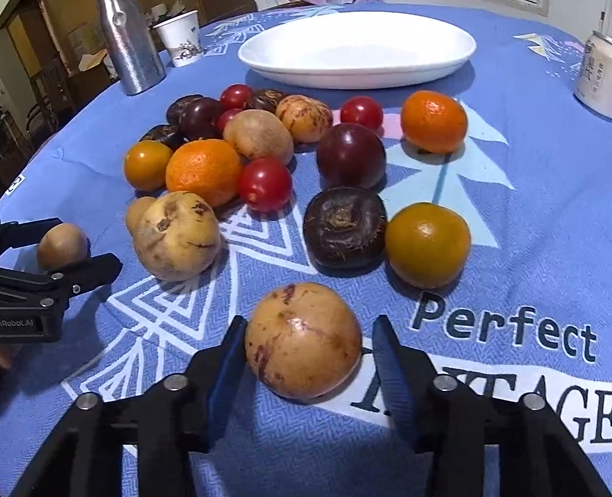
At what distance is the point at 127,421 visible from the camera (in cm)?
6.5

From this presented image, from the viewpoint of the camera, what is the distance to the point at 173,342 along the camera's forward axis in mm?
135

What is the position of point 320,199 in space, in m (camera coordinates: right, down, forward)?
(0.007, -0.024, 0.150)

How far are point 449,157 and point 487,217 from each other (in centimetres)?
5.6

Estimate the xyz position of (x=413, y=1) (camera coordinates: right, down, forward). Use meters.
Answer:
(0.468, -1.086, 0.998)

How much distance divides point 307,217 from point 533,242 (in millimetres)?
123

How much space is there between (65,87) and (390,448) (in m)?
2.079

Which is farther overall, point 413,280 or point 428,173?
point 428,173

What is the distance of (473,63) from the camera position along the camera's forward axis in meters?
0.279

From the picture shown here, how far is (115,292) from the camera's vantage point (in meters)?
0.161

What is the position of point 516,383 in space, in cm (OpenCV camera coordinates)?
(8.3, 5.4, 9.5)

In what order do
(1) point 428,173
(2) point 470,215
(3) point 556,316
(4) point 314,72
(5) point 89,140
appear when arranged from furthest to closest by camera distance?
(5) point 89,140, (4) point 314,72, (1) point 428,173, (2) point 470,215, (3) point 556,316

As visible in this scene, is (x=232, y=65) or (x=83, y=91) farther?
(x=83, y=91)

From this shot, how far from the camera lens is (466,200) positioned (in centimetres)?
16.1

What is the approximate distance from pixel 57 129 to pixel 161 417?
2220 millimetres

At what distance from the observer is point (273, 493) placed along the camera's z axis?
0.296 feet

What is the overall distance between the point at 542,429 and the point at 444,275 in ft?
0.246

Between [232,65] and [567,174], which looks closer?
[567,174]

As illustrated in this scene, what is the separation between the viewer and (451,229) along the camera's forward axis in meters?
0.115

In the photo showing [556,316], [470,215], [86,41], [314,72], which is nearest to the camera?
[556,316]

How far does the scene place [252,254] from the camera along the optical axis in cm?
16.4

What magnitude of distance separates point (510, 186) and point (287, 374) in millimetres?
169

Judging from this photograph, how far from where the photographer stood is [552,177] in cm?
16.2
